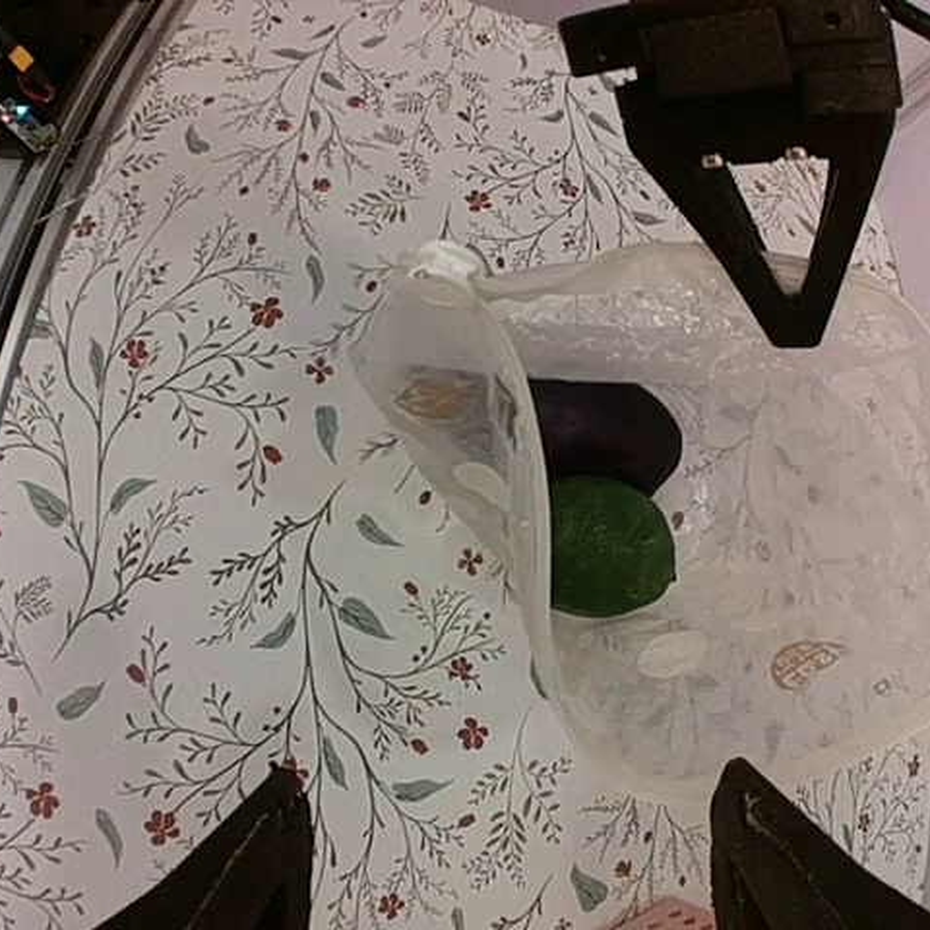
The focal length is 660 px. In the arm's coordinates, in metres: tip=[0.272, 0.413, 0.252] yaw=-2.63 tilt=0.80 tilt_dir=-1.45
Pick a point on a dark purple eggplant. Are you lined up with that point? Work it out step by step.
Dark purple eggplant: pixel (603, 431)
Where the gripper would land if lowered straight down: (332, 697)
Gap right in the picture ≈ 0.114 m
Gap up in the picture ≈ 0.124 m
Picture right, in the arm's axes = (cos(yaw), sin(yaw)) = (cos(-2.63), sin(-2.63)) = (-0.872, -0.490)
Picture up, in the arm's axes = (-sin(yaw), cos(yaw)) = (0.490, -0.872)
Move = gap right × picture right + gap up × picture up = 0.114 × (-0.872, -0.490) + 0.124 × (0.490, -0.872) = (-0.039, -0.164) m
Goal = tip + move = (0.272, 0.413) + (-0.039, -0.164) = (0.233, 0.249) m
Distance to move = √((-0.039)² + (-0.164)²) = 0.169 m
Lined up (within 0.02 m)? 0.169 ≥ 0.02, so no
